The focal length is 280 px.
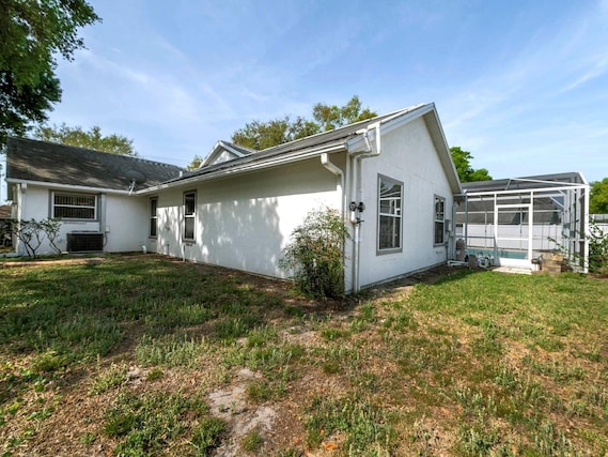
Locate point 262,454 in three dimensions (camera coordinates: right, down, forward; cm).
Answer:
(-26, 141, 172)

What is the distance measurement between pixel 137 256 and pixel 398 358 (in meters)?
10.6

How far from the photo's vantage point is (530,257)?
933 cm

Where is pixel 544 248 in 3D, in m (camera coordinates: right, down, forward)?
(12.42, 1.03, 14.42)

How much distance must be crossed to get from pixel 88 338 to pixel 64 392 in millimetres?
1081

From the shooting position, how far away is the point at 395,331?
3757mm

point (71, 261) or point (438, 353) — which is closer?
point (438, 353)

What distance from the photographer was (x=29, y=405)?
2.07m

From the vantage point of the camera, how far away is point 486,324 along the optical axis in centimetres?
400

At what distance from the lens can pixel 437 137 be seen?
8934 millimetres

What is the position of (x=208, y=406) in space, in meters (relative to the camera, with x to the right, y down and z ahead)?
(-0.74, 1.38, 2.14)

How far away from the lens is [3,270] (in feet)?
23.2

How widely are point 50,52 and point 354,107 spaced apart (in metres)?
20.9

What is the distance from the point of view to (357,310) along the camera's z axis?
15.2 feet

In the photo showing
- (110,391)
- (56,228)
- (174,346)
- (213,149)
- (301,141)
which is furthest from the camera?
(213,149)

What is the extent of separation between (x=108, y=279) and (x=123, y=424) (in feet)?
17.4

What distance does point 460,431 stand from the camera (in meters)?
1.93

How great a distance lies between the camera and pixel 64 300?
4.55 metres

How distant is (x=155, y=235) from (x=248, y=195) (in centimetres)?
704

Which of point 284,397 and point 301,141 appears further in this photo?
point 301,141

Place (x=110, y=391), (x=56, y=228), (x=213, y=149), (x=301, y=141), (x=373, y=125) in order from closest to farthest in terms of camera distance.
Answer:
(x=110, y=391), (x=373, y=125), (x=301, y=141), (x=56, y=228), (x=213, y=149)

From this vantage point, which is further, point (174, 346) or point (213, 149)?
point (213, 149)

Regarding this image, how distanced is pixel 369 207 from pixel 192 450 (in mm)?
5196
